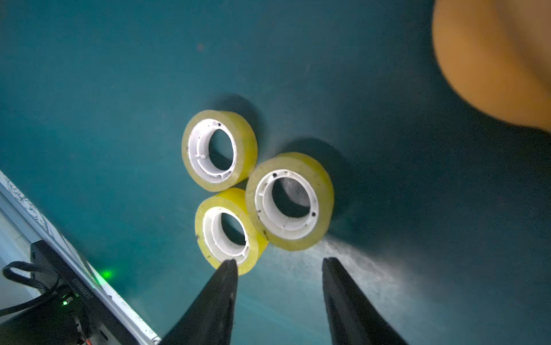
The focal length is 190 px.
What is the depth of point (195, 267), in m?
0.160
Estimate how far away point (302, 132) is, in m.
0.111
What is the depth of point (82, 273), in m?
0.227
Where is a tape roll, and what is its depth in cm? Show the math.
Position in the image: (293, 234)
Edge pixels: (275, 157), (308, 247)
Size in the image = √((308 − 275)² + (247 − 157)²) = 96 px
Actual size ≈ 4.8 cm
Distance from the camera = focal length × actual size / size in the image = 190 × 4.8 / 96 = 9.5 cm
